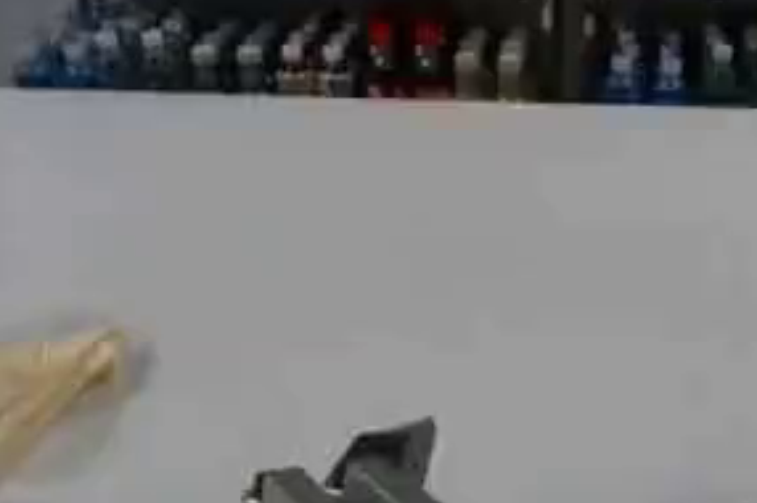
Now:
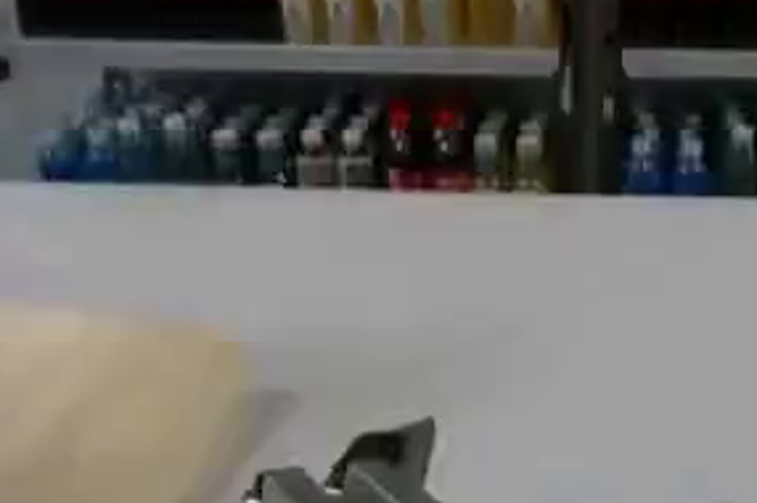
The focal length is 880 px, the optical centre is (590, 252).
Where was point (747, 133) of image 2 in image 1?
[727, 50]
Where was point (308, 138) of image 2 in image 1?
[288, 54]
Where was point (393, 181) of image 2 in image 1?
[372, 93]
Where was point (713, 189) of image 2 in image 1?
[692, 101]
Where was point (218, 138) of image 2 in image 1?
[197, 54]
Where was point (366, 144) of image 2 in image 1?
[347, 60]
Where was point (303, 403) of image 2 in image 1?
[301, 292]
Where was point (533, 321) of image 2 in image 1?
[516, 220]
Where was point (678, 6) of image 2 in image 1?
out of view
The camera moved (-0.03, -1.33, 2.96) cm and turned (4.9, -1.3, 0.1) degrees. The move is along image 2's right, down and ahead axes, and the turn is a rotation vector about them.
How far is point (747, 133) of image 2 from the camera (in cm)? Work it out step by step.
Same point in image 1: (727, 50)
Lens distortion: small
Corrected for the turn = (727, 50) rotated by (-4.9, 1.3, -0.1) degrees = (745, 127)
Shift in y = 127 − 133 = -6 px, too small to triangulate
Depth ≈ 141.4 cm
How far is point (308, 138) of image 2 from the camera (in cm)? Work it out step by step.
Same point in image 1: (288, 54)
Lens distortion: small
Corrected for the turn = (288, 54) rotated by (-4.9, 1.3, -0.1) degrees = (314, 133)
Shift in x = 314 − 308 = 6 px, too small to triangulate
Depth ≈ 144.0 cm
